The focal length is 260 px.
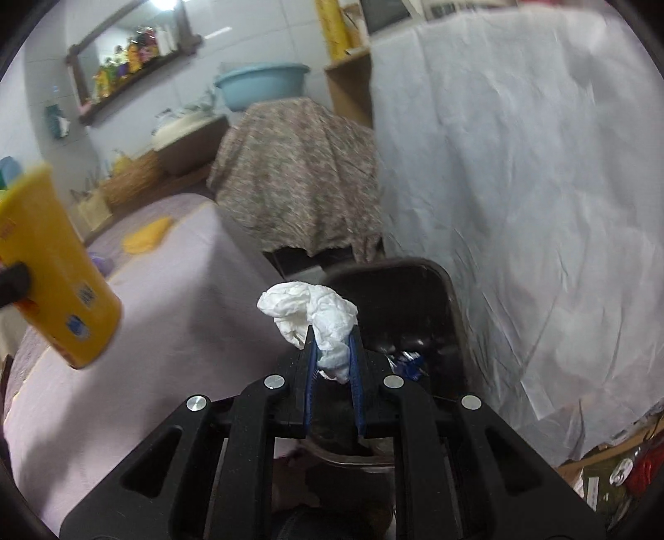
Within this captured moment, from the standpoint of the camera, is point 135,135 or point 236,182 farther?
point 135,135

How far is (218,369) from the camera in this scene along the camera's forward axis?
188 mm

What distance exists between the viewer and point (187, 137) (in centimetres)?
60.3

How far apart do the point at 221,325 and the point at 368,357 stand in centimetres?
17.3

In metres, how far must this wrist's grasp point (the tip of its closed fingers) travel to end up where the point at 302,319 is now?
0.020

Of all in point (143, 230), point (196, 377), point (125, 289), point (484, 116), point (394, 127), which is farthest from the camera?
point (394, 127)

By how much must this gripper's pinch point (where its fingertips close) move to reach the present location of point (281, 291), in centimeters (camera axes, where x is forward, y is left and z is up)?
(0.5, 2.9, 2.4)

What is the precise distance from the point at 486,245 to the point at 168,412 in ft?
1.232

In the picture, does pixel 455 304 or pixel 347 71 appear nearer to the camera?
pixel 455 304

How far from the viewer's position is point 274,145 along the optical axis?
704 mm

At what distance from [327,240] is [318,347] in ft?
2.750

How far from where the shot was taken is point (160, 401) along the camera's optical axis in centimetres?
13.1

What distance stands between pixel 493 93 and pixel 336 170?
0.623m

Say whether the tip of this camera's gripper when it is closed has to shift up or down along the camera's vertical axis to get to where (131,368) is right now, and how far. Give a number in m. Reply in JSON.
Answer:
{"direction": "down", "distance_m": 0.046}

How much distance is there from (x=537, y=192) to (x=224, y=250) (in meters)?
0.340

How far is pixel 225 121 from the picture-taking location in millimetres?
708

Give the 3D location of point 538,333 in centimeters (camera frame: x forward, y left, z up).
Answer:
(19.0, -20.8, -6.6)

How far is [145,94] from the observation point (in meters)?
0.760

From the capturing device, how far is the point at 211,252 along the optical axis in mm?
251

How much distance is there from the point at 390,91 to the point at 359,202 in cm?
46.8

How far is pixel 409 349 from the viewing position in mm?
557

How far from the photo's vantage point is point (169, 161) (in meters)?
0.645

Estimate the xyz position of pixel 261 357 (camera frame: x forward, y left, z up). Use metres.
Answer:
(0.275, 0.083, -0.103)

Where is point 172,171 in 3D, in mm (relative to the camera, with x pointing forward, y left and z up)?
(685, 533, 321)

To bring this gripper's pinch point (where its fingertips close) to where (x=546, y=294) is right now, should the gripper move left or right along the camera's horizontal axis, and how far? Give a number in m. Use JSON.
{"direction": "right", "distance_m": 0.204}

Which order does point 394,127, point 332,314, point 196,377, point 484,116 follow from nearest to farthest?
1. point 332,314
2. point 196,377
3. point 484,116
4. point 394,127
